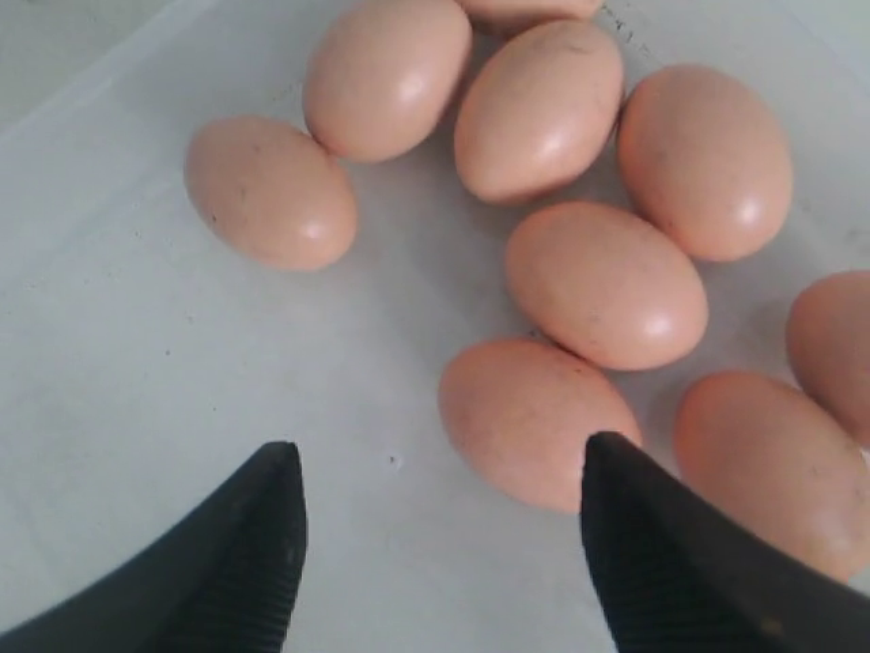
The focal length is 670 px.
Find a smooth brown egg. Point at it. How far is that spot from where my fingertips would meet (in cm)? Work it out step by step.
Where the fingertips would meet: pixel (441, 488), depth: about 12.0 cm
Smooth brown egg: pixel (596, 278), depth: about 17.8 cm
Forward = object depth - fingertip depth = 17.8 - 12.0 = 5.8 cm
Right of the fingertips: about 4.2 cm
Down from the fingertips: about -4.0 cm
Distance = sqrt(forward^2 + right^2 + down^2) = sqrt(5.8^2 + 4.2^2 + (-4.0)^2) = 8.2 cm
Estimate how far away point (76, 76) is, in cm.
24.9
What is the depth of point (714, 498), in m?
0.174
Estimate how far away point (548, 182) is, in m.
0.193
